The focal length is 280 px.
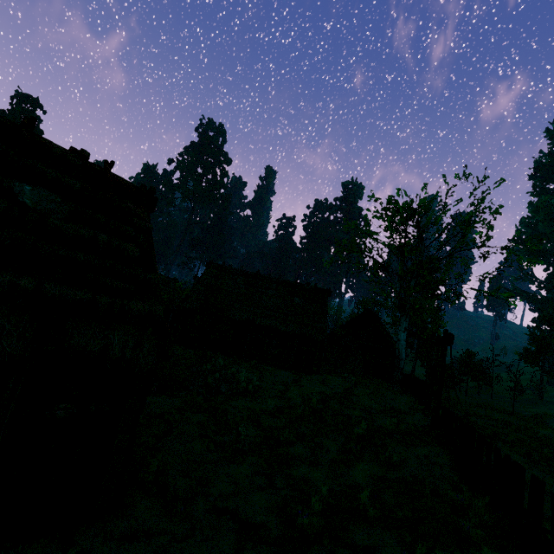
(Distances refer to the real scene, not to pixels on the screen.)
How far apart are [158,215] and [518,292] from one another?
3825 inches

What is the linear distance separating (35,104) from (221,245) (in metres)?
47.8

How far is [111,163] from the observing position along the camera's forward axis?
884cm

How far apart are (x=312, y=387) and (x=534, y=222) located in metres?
85.6

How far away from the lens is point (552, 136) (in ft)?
235

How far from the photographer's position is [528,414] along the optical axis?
27734mm

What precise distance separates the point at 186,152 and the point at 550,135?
9816 cm

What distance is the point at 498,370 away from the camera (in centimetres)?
6612

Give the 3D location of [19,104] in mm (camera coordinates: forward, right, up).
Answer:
(54094, -50290, 33724)

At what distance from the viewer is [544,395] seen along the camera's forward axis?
50656 millimetres

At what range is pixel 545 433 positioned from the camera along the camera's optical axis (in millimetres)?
15180

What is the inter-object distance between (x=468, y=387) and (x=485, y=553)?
62463 mm

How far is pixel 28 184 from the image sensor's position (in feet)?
19.8

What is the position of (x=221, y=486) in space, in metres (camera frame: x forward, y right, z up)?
(6.80, -1.37, -5.15)

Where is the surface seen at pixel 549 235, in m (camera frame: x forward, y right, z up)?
(63.09, 62.01, 9.56)

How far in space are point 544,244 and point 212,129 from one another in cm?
9086

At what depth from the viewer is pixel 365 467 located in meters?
7.85

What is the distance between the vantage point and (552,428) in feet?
69.9
